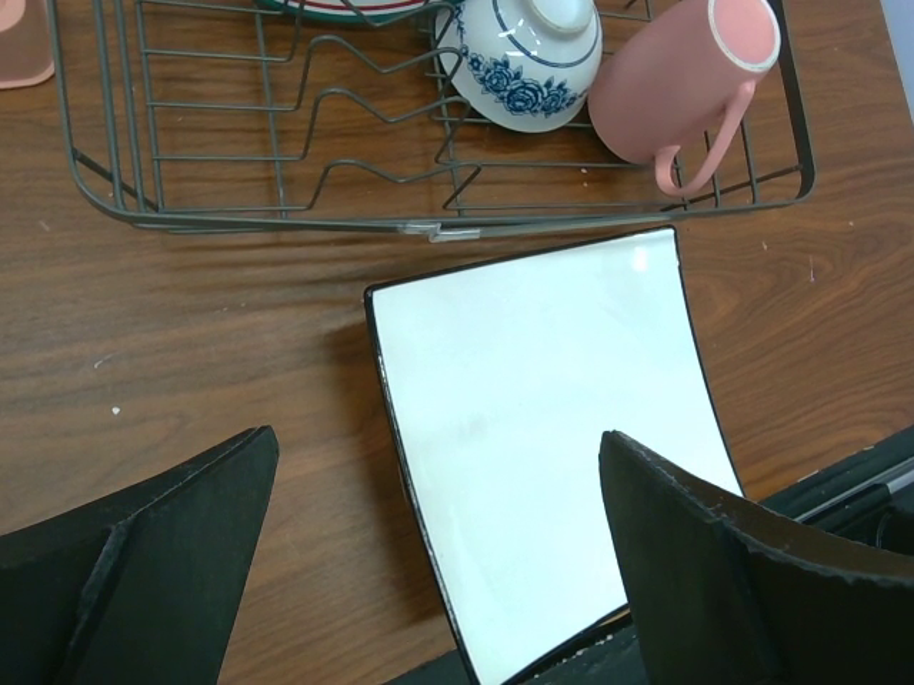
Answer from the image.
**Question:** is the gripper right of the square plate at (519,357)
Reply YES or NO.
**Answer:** NO.

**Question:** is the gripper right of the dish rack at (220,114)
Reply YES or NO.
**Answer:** YES.

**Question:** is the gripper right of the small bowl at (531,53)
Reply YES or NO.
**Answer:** NO.

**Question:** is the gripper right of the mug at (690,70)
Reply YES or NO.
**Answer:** NO.

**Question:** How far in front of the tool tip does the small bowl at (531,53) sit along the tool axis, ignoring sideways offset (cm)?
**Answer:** 27.5

